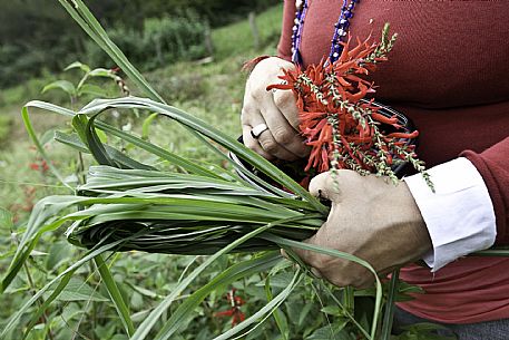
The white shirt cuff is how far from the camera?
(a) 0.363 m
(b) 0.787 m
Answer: (b) 0.787 m
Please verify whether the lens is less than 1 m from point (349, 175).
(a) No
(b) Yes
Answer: (b) Yes
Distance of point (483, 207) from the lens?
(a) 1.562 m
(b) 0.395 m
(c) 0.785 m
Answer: (c) 0.785 m
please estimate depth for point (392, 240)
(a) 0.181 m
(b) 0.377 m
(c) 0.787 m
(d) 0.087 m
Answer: (c) 0.787 m
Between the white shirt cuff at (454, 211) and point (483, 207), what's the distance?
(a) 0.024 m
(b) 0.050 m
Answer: (a) 0.024 m
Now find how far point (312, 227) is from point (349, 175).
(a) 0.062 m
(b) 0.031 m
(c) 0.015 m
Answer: (a) 0.062 m
